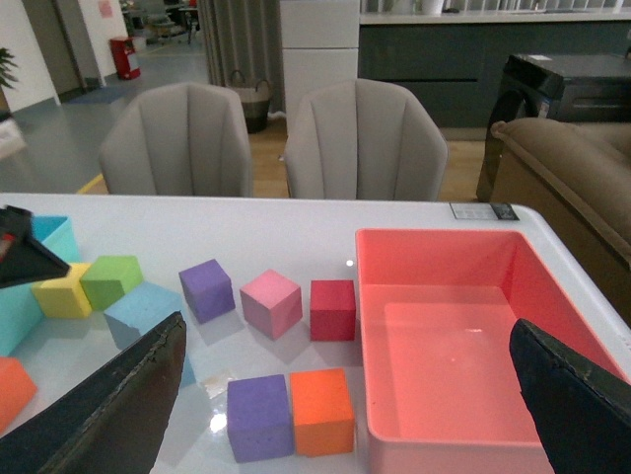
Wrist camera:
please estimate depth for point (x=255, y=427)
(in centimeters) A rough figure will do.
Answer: About 38 cm
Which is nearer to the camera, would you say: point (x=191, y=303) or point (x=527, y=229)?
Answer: Point (x=191, y=303)
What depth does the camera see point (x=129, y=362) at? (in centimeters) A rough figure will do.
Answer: About 8 cm
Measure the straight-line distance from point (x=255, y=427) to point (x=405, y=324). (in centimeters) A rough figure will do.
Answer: About 28 cm
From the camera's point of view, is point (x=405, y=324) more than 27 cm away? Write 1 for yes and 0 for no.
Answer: 1
